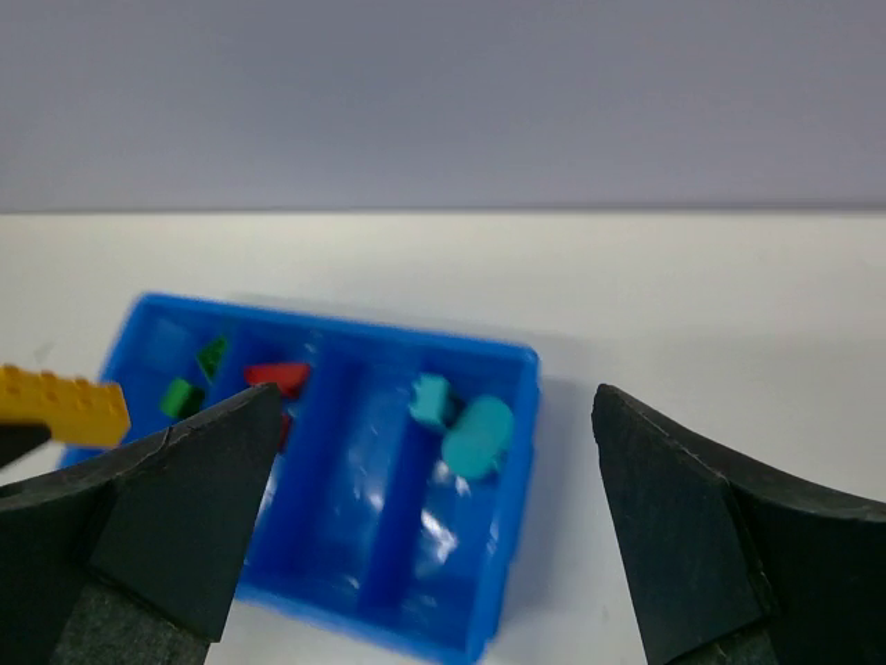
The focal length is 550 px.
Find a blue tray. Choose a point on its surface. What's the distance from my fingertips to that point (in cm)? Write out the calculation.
Where the fingertips would meet: pixel (434, 397), depth ≈ 14.9 cm
Blue tray: pixel (377, 546), depth ≈ 36.2 cm
Ahead = object depth - fingertip depth = 36.2 - 14.9 = 21.3 cm
Right of the fingertips ≈ -4.6 cm
Down from the fingertips ≈ 12.6 cm
Distance = √(ahead² + right² + down²) = √(21.3² + (-4.6)² + 12.6²) = 25.2 cm
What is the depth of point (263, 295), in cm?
53.8
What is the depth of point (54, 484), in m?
0.081
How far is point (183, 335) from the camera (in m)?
0.493
